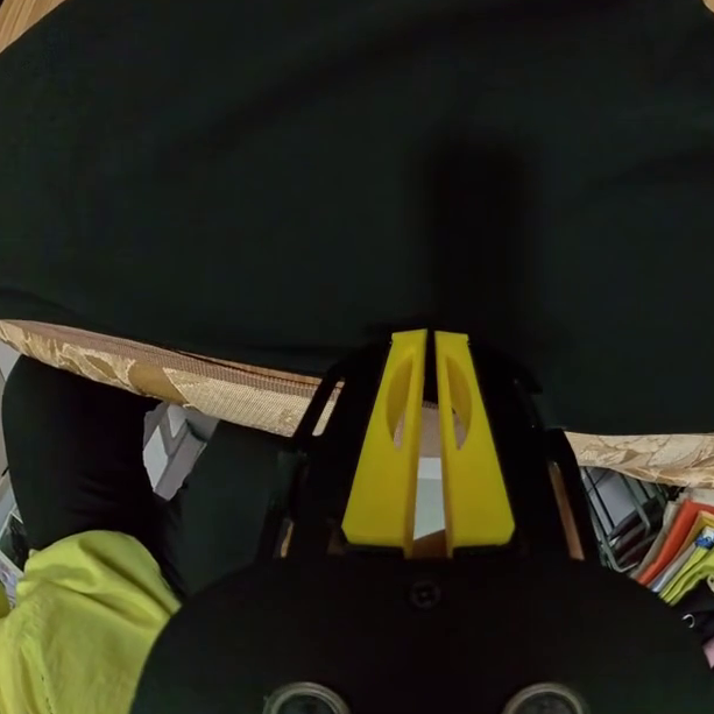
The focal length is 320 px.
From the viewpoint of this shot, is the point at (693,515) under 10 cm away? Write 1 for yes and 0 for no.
0
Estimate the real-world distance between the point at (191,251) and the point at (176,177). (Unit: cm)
4.4 cm
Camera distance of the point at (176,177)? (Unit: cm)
15.4 cm
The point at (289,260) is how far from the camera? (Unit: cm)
17.3 cm
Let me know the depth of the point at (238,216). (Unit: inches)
6.4 in
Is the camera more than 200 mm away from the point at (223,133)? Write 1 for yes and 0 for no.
0
